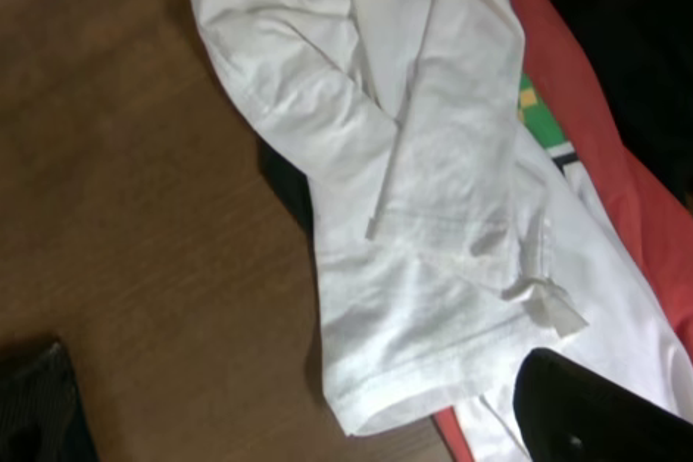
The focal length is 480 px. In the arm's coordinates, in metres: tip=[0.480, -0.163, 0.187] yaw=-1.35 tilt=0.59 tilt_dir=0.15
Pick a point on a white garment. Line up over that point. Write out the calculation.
White garment: at (361, 30)
Where the gripper would land: (279, 303)
Gap right in the picture ≈ 0.044 m
Gap up in the picture ≈ 0.154 m
Picture right, in the arm's axes = (cos(yaw), sin(yaw)) = (cos(-1.35), sin(-1.35)) = (0.219, -0.976)
Picture up, in the arm's axes = (-sin(yaw), cos(yaw)) = (0.976, 0.219)
Move = gap right * picture right + gap up * picture up = 0.044 * (0.219, -0.976) + 0.154 * (0.976, 0.219) = (0.160, -0.009) m
Target = tip + move = (0.480, -0.163) + (0.160, -0.009) = (0.640, -0.172) m
Length of the move = sqrt(0.160^2 + (-0.009)^2) = 0.160 m
Already lined up (within 0.02 m)? 0.160 >= 0.02, so no
